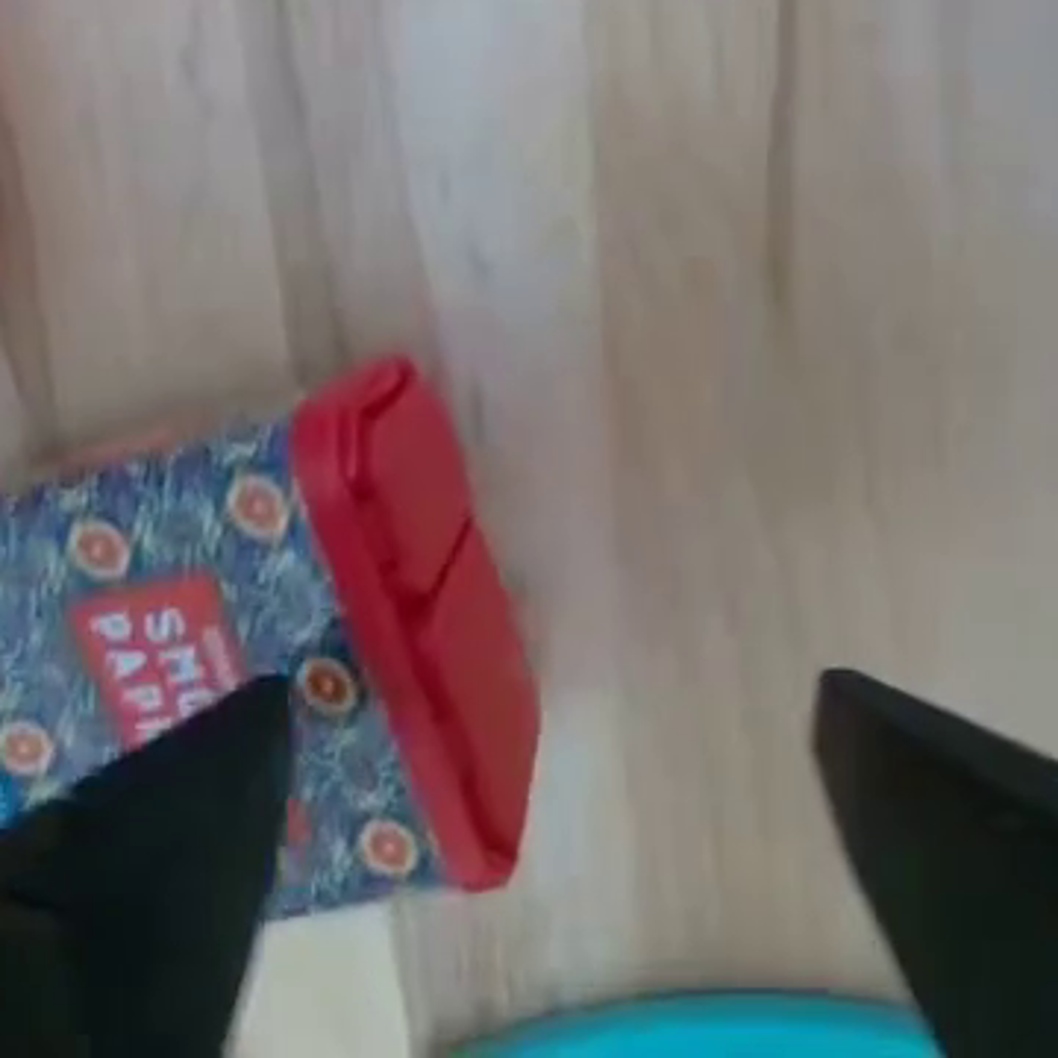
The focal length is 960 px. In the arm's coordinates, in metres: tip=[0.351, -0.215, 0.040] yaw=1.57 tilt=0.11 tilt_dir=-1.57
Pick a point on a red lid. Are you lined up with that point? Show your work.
Red lid: pixel (427, 633)
Going straight down, the gripper lands at: (555, 563)
Gap right in the image ≈ -0.014 m
Gap up in the image ≈ 0.007 m (measured parallel to the ground, though from here the point appears below the landing spot)
Image right, in the arm's axes = (cos(yaw), sin(yaw)) = (cos(1.57), sin(1.57)) = (0.001, 1.000)
Image up, in the arm's axes = (-sin(yaw), cos(yaw)) = (-1.000, 0.001)
Move = gap right × image right + gap up × image up = -0.014 × (0.001, 1.000) + 0.007 × (-1.000, 0.001) = (-0.007, -0.014) m
Goal = tip + move = (0.351, -0.215) + (-0.007, -0.014) = (0.344, -0.229) m
Distance to move = √((-0.007)² + (-0.014)²) = 0.016 m
Lined up (within 0.02 m)? 0.016 < 0.02, so yes
